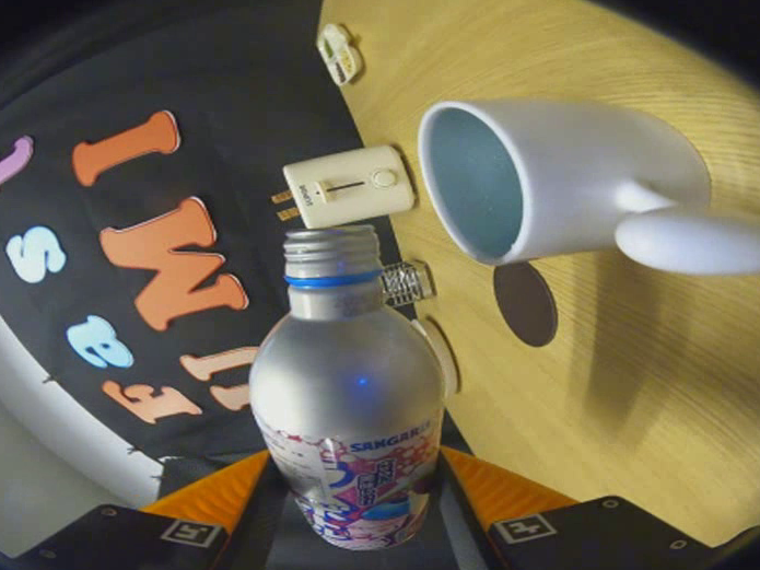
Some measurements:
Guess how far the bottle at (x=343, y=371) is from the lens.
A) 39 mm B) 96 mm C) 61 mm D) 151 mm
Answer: B
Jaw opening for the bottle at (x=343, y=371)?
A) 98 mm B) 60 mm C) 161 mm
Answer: B
